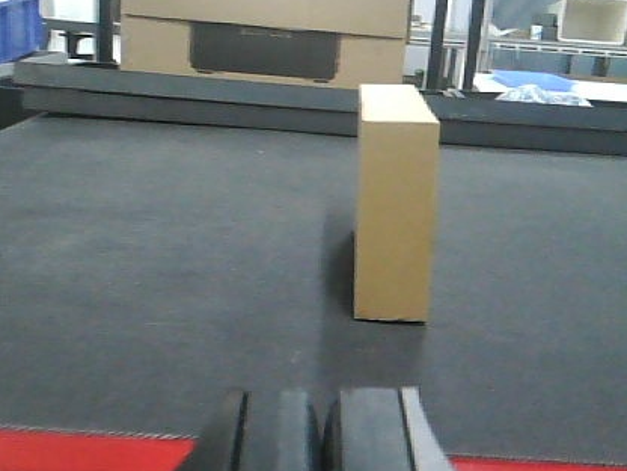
the point at [195, 222] or the point at [320, 453] nearer to camera
Answer:
The point at [320, 453].
Which one is farther, camera-wise: the point at [171, 70] or the point at [23, 210]?
Answer:
The point at [171, 70].
Kindly provide the distance between the point at [139, 0] and the point at [255, 440]. I need it in centimetres.
Answer:
Approximately 134.1 cm.
Estimate how far from the lens the point at [332, 227] is. I need it in centimetres.
Answer:
Approximately 70.2 cm.
Pick the farther one: the point at [255, 440] or the point at [139, 0].
Answer:
The point at [139, 0].
Could you work out the distance between the point at [320, 453] and the point at [171, 70]? I need it in centimetres.
Answer:
Approximately 134.4 cm.
